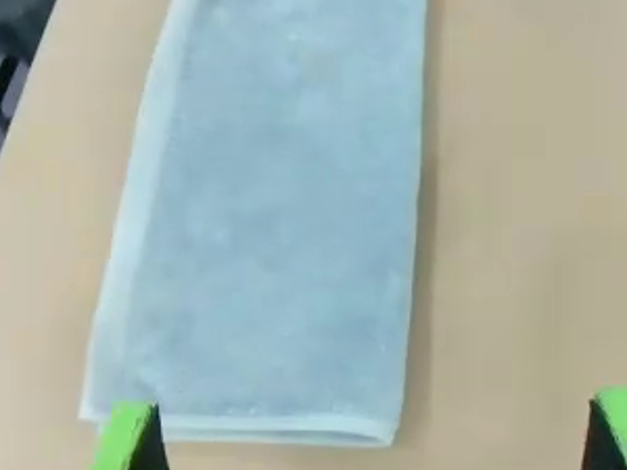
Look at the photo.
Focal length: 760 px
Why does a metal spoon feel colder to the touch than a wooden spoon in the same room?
Metal conducts heat away from the hand more quickly than wood does.
How far away from the viewer does the spot at pixel (596, 38) sit? Report lengths in millimeters. Just the number.
445
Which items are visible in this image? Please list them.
Folded pale blue towel, tan surface, green-and-black gripper fingertips, dark objects in the corner
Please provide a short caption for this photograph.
Folded pale blue towel on a tan surface
Which of the spot at pixel (556, 257) or the spot at pixel (124, 209) is the shorter distance from the camera?
spot at pixel (556, 257)
The pale blue-grey rectangular terry towel at pixel (276, 182) farther than the spot at pixel (573, 416) by? Report lengths in millimeters. Just the number.
89
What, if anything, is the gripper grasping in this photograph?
Nothing; its fingers are apart
How much distance separates the camera from the spot at pixel (504, 414)? Report lengths in millimeters. Just the number.
363
